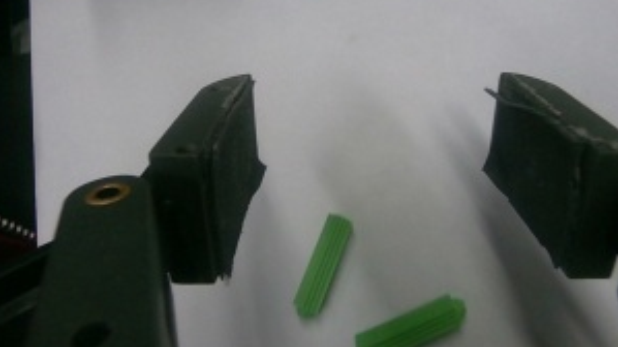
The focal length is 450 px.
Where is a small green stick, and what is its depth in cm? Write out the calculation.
Location: (329, 248)
Opposite edges: (302, 317), (342, 217)
Apparent size = √((342 − 302)² + (317 − 217)²) = 108 px
True size ≈ 2.6 cm
Distance = focal length × true size / apparent size = 450 × 2.6 / 108 = 10.8 cm
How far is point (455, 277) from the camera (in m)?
0.10
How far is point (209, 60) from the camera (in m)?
0.16
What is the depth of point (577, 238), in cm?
7.2
